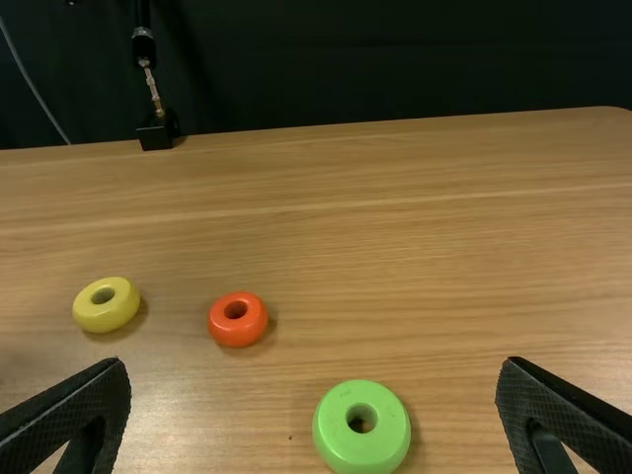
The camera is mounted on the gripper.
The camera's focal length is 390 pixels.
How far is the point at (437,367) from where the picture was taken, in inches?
9.9 in
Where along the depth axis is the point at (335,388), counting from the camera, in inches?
8.8 in
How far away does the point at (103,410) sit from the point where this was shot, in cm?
8.4 cm
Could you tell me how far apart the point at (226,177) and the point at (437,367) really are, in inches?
13.5 in
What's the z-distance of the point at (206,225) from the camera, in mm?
404 mm
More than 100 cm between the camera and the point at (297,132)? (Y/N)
N
